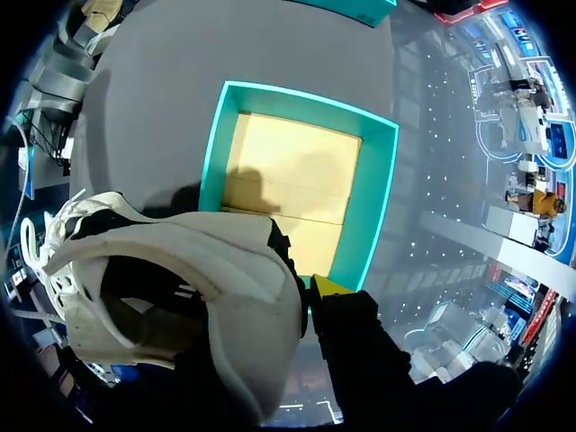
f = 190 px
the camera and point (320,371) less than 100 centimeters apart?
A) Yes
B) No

A

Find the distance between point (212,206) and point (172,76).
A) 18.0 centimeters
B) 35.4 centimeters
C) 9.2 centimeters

B

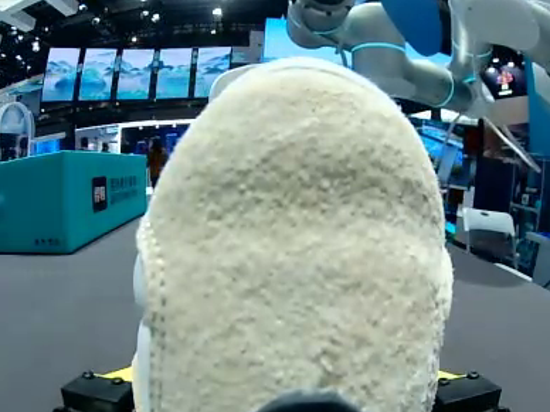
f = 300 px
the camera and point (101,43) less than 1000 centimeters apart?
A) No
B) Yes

B

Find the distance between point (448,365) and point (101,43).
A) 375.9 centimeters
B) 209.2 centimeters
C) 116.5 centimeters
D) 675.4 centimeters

D

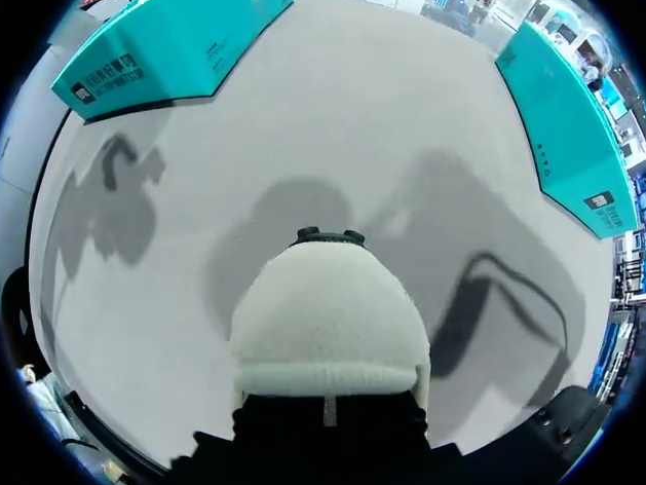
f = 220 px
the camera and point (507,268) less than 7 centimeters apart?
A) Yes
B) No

B

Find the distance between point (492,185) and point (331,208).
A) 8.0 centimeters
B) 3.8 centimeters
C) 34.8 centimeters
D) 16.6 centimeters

D

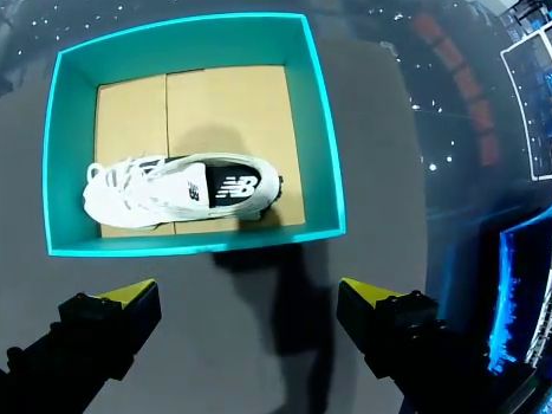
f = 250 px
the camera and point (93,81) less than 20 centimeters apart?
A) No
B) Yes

A

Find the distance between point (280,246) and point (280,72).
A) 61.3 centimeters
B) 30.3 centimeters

B

